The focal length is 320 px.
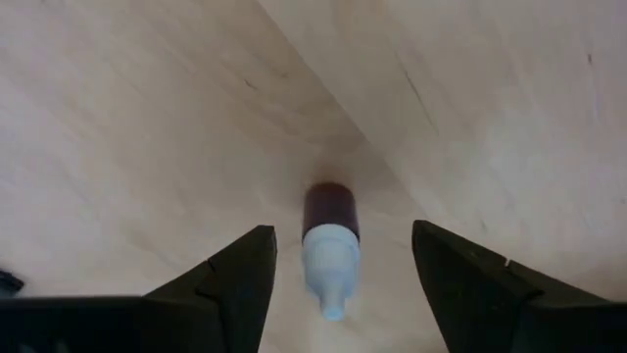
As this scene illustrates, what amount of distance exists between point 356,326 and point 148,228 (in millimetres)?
105

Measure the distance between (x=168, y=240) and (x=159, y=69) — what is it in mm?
70

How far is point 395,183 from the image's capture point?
4.40 inches

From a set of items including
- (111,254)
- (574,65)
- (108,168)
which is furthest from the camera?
(111,254)

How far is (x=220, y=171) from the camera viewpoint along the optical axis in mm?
112

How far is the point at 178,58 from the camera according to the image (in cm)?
9.3

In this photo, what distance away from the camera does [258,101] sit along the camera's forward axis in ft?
0.323

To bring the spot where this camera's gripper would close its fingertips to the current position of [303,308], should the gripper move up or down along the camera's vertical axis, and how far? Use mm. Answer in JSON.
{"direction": "down", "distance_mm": 43}

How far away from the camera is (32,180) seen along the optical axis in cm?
11.7

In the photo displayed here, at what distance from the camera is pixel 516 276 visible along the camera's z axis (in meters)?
0.066

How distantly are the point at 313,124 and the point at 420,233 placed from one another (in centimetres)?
4.9

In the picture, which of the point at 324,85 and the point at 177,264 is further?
the point at 177,264

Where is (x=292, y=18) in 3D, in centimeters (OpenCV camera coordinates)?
(-0.6, -4.4, 8.6)

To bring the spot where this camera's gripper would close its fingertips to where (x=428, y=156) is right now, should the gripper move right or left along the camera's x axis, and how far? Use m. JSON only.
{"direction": "right", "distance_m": 0.027}

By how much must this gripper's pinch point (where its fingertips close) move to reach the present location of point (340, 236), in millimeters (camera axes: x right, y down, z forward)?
(-3, -1, -13)

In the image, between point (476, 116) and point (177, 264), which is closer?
point (476, 116)

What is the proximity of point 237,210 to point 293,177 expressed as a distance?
26mm

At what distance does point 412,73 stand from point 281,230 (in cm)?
7.4

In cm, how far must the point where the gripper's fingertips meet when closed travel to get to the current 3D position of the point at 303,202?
1.9

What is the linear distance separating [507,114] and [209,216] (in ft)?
0.359

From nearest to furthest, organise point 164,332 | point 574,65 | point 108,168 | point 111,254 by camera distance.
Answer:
point 164,332
point 574,65
point 108,168
point 111,254

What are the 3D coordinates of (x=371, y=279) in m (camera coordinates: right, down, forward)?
(0.024, 0.044, 0.137)

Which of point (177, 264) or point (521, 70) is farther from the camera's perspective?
point (177, 264)

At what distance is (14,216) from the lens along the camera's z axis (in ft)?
0.414

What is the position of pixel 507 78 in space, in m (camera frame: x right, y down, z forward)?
(0.057, -0.029, 0.092)

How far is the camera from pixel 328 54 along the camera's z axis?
0.091 meters

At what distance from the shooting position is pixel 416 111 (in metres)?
0.098
